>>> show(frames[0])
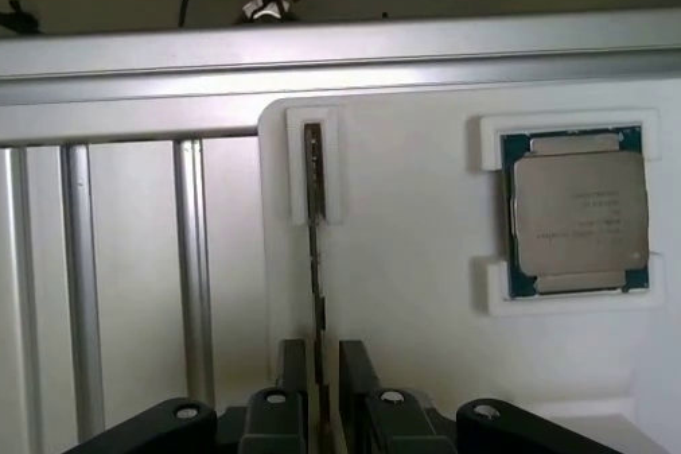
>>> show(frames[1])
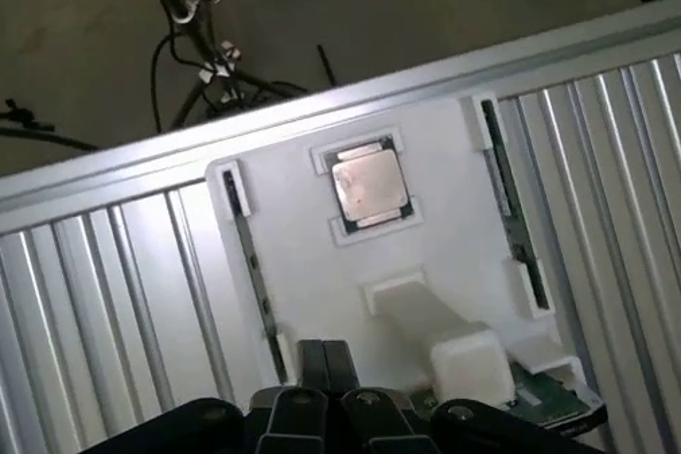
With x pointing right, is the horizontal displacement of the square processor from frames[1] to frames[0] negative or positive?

Positive

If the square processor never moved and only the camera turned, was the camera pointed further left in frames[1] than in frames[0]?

No

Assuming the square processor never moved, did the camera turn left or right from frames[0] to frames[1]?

Right

